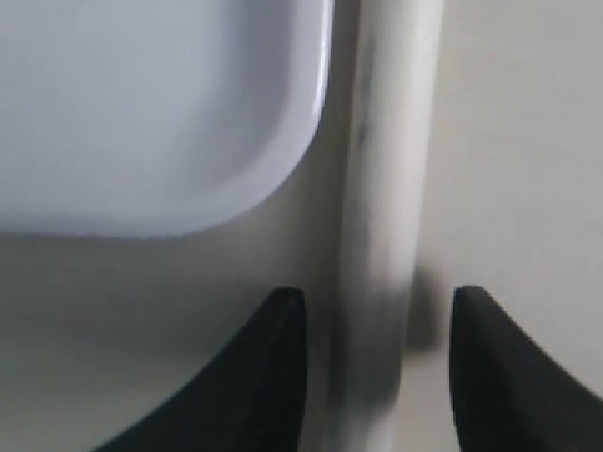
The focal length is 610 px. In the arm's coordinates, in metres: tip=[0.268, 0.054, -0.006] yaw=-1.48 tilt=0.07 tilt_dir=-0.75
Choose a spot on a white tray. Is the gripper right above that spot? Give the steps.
White tray: pixel (155, 19)
Where the gripper would land: (381, 337)
Offset right in the picture ≈ -0.041 m
Offset up in the picture ≈ 0.059 m
Picture right, in the arm's axes = (cos(yaw), sin(yaw)) = (cos(-1.48), sin(-1.48)) = (0.091, -0.996)
Picture up, in the arm's axes = (-sin(yaw), cos(yaw)) = (0.996, 0.091)
Move = offset right · picture right + offset up · picture up = -0.041 · (0.091, -0.996) + 0.059 · (0.996, 0.091) = (0.055, 0.046) m
Target = tip + move = (0.268, 0.054) + (0.055, 0.046) = (0.323, 0.100) m
Length of the move = √(0.055² + 0.046²) = 0.072 m
Lined up (within 0.02 m)? 0.072 ≥ 0.02, so no
